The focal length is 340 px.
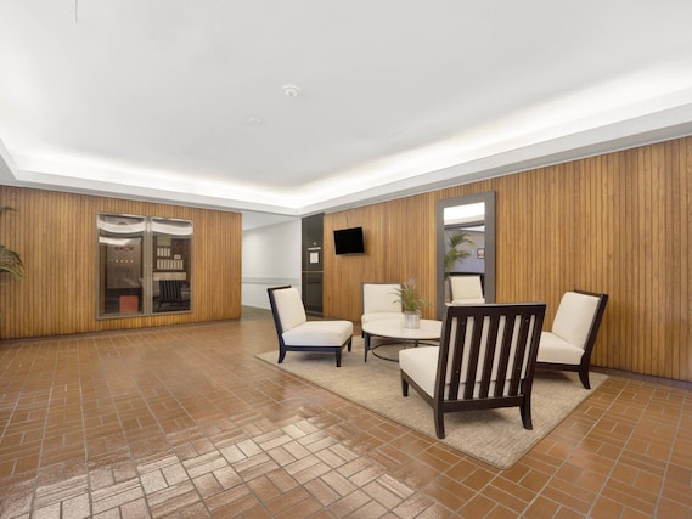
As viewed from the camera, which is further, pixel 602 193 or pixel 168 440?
pixel 602 193

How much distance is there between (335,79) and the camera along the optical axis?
3.13 meters

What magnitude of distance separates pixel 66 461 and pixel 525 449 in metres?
2.91

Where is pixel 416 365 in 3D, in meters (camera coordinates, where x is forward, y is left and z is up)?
(2.77, -0.59, -0.87)

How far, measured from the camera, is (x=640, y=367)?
138 inches

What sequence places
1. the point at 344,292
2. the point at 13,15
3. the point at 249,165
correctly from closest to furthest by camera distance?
the point at 13,15
the point at 249,165
the point at 344,292

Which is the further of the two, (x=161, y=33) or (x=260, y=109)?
(x=260, y=109)

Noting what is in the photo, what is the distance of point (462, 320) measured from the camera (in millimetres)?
2258

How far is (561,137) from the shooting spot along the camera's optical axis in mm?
3759

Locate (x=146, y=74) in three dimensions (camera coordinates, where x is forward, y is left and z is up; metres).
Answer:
(3.08, 1.76, 1.64)

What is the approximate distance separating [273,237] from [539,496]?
29.9ft

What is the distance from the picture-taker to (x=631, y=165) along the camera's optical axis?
359 centimetres

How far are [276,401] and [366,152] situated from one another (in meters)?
3.70

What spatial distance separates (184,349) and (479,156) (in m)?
5.09

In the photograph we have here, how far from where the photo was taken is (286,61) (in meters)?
2.86

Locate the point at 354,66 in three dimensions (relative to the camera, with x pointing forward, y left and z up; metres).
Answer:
(2.92, -0.08, 1.68)

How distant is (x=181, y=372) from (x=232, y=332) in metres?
2.42

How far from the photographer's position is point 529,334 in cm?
242

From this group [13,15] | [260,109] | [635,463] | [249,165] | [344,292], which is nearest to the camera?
[635,463]

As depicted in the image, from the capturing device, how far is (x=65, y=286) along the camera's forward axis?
19.4 feet

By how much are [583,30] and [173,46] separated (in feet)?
10.1

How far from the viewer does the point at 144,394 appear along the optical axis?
3.26 metres

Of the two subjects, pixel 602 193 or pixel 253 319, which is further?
pixel 253 319
